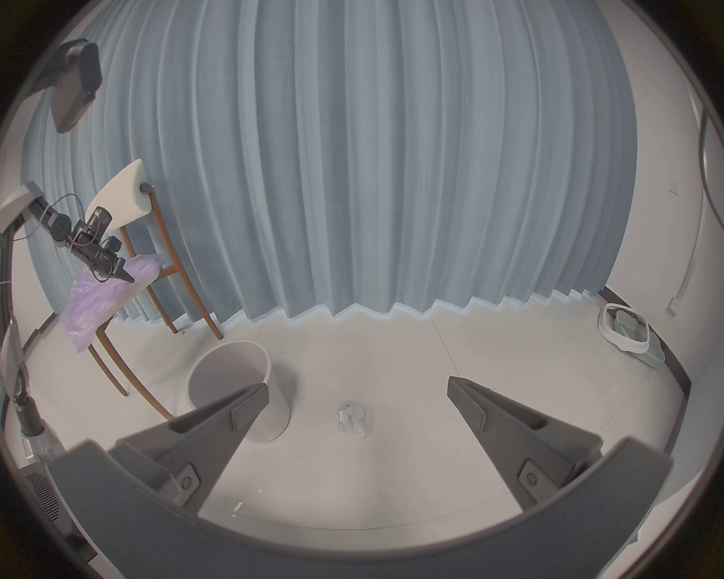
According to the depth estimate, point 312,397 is 57.0 cm from the camera.
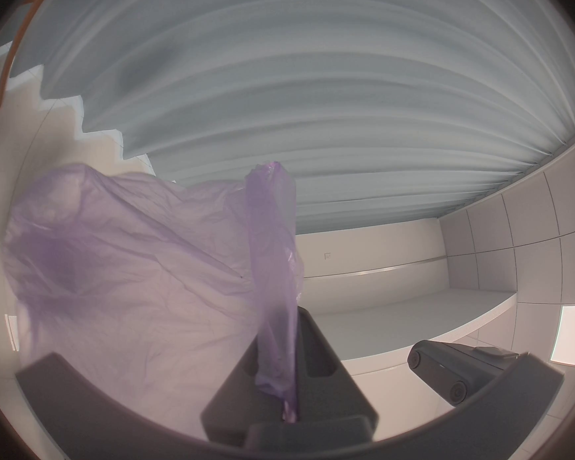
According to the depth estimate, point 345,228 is 216.0 cm from the camera.
